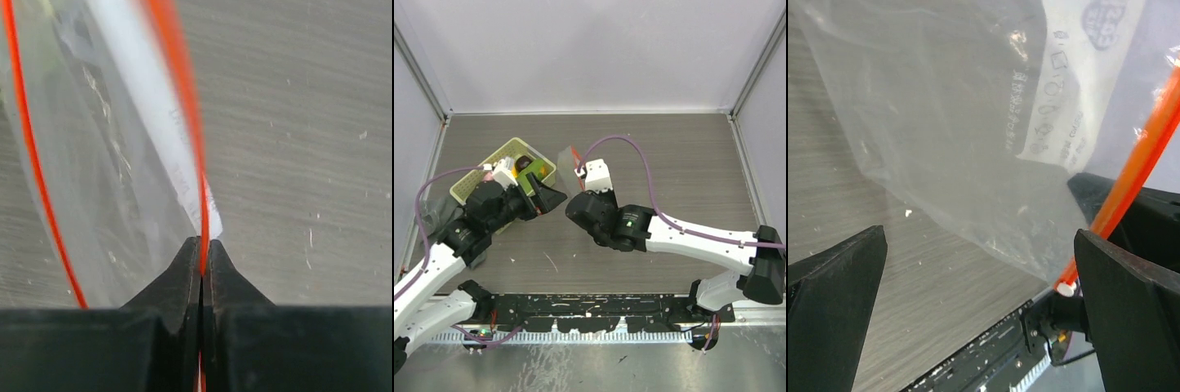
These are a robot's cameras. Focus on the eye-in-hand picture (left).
Q: Depth reading at the surface at [360, 143], in mm? Use a full sentence.
A: The scene depth at the surface at [360, 143] is 415mm.
Q: Tell me which of the surface at [241, 53] and the surface at [41, 211] sits nearer to the lens. Use a full sentence.
A: Depth-wise, of the surface at [241, 53] and the surface at [41, 211], the nearer is the surface at [41, 211].
Q: What's the distance to the surface at [296, 198] from the camera position, in mm? Use a full sentence.
A: The surface at [296, 198] is at a depth of 388mm.
Q: How far from the camera would you say the surface at [240, 247] is, in mm? Use a full sentence.
A: Relative to the camera, the surface at [240, 247] sits at a depth of 367mm.
Q: distance from the surface at [241, 53] to the surface at [360, 143], in mm? Use a full sentence.
A: The actual distance between the surface at [241, 53] and the surface at [360, 143] is close to 165mm.
Q: Find out if the surface at [265, 153] is farther than 760mm from the camera
A: nope
